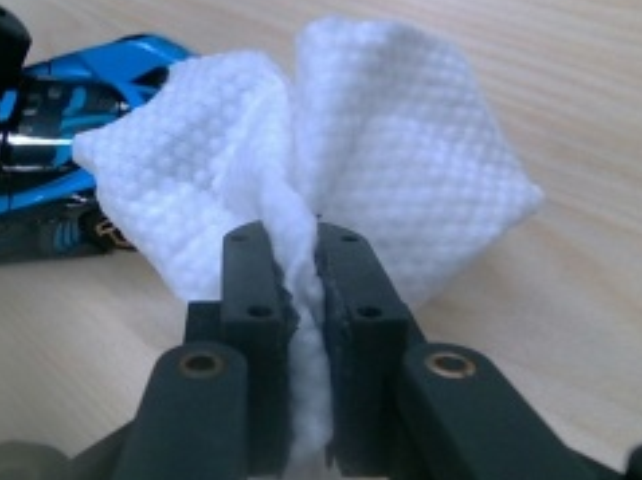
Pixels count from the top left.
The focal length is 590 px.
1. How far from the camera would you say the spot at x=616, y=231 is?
Roughly 5.8 in.
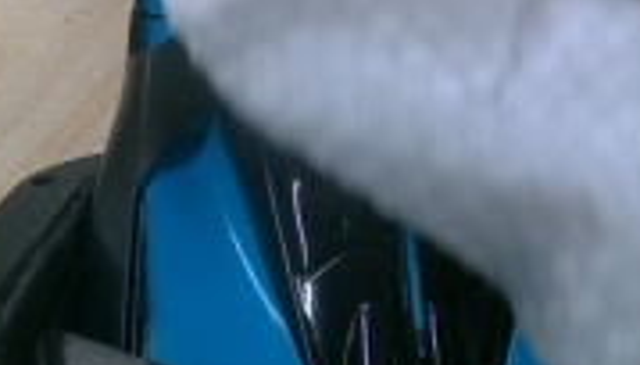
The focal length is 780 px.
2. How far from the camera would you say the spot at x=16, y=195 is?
Roughly 3.1 in.
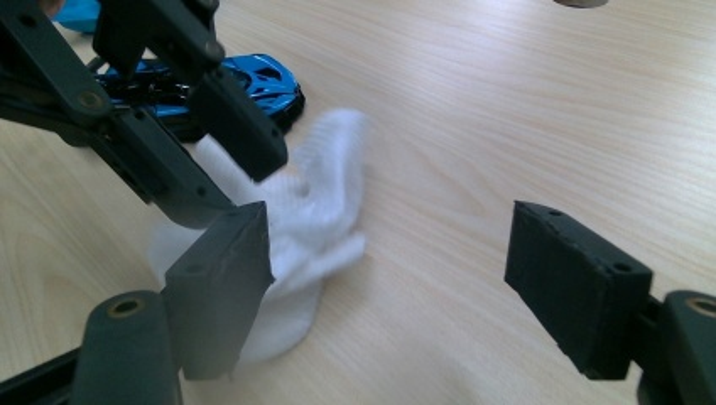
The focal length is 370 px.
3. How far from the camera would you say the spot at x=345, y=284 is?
Roughly 6.7 in.
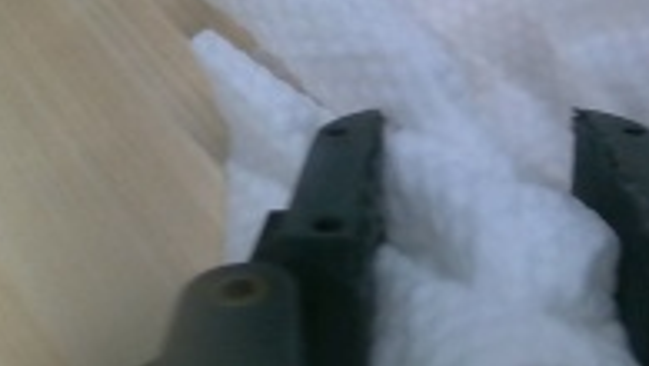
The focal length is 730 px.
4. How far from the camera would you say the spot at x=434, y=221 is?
Roughly 3.5 in.
